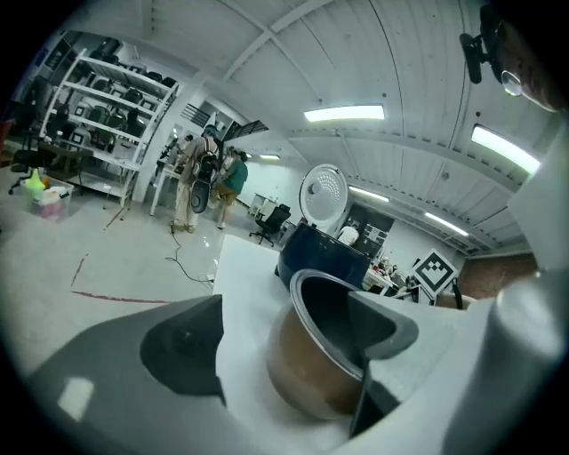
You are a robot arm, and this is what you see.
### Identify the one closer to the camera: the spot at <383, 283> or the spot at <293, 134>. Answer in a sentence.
Weighing the spot at <383, 283> against the spot at <293, 134> for camera distance, the nearer is the spot at <383, 283>.

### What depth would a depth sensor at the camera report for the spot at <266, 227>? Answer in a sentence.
The image puts the spot at <266, 227> at a depth of 3.11 meters.

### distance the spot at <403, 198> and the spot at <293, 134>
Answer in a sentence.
Measured in 3D, the distance from the spot at <403, 198> to the spot at <293, 134> is 3.30 meters.

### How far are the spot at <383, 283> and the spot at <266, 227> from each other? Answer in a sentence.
Taking depth into account, the spot at <383, 283> and the spot at <266, 227> are 2.52 meters apart.

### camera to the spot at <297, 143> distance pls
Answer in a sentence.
The depth of the spot at <297, 143> is 3.38 meters.

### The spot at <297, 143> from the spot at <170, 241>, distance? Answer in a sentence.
The Euclidean distance from the spot at <297, 143> to the spot at <170, 241> measures 3.70 meters.

